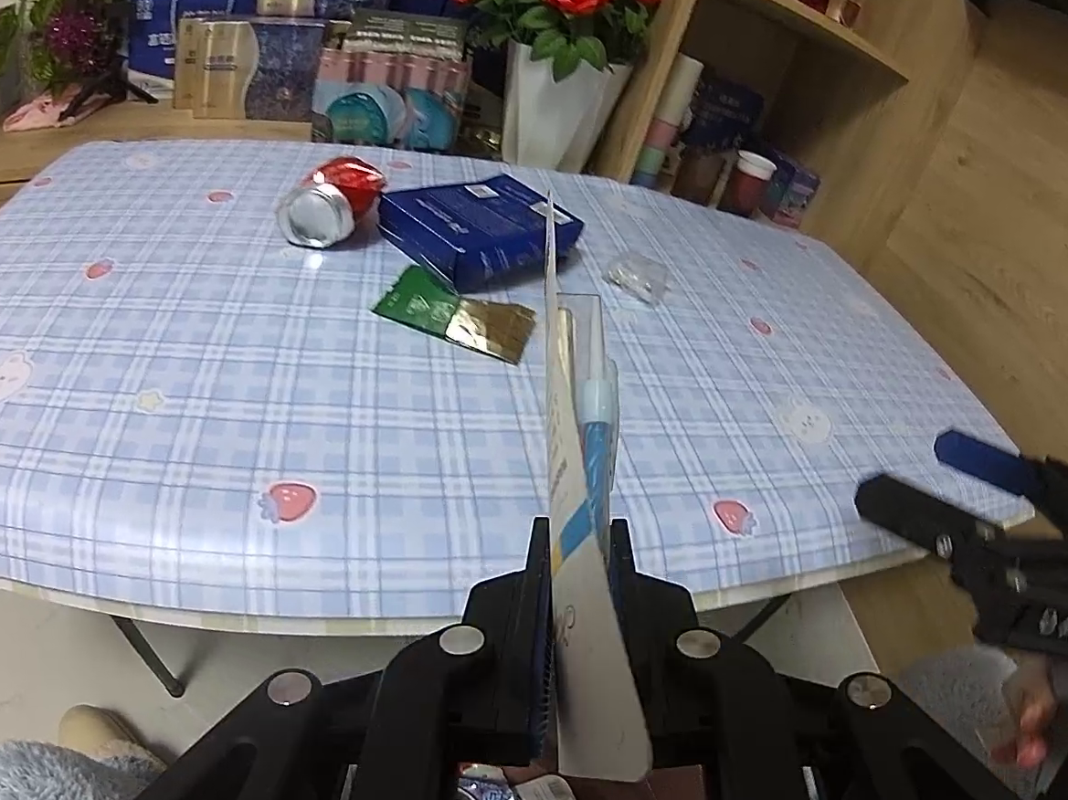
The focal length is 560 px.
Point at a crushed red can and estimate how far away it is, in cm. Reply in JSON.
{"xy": [330, 198], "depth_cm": 39.2}
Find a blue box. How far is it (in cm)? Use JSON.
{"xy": [481, 230], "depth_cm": 43.7}
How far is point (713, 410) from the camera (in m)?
0.416
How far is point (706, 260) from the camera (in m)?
0.643
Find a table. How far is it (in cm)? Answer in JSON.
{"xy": [122, 292], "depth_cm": 31.5}
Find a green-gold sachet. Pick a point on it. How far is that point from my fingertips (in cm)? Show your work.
Where the fingertips would meet: at (575, 535), depth ≈ 13.1 cm
Green-gold sachet: at (451, 321), depth ≈ 38.0 cm
Ahead = object depth - fingertip depth = 38.0 - 13.1 = 24.9 cm
Right of the fingertips ≈ -8.6 cm
Down from the fingertips ≈ -8.1 cm
Total distance = √(ahead² + right² + down²) = √(24.9² + (-8.6)² + (-8.1)²) = 27.6 cm
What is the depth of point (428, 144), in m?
0.672
